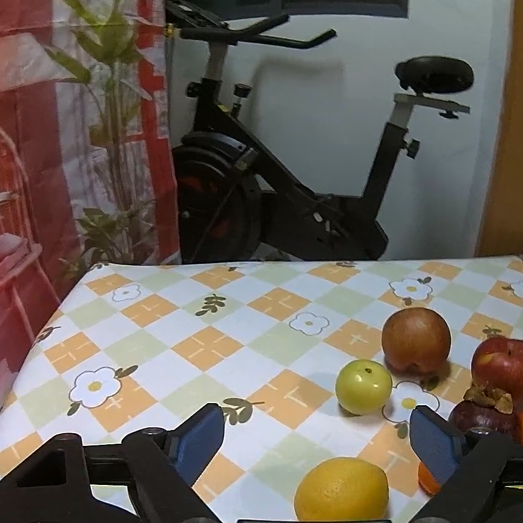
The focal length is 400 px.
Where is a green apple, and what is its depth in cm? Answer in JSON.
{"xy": [365, 383], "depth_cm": 30.4}
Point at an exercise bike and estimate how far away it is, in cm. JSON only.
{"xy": [227, 216], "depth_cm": 119.5}
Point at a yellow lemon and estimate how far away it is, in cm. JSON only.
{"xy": [347, 488], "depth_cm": 21.1}
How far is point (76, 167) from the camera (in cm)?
73.3
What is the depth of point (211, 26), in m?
0.917
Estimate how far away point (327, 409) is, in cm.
32.7
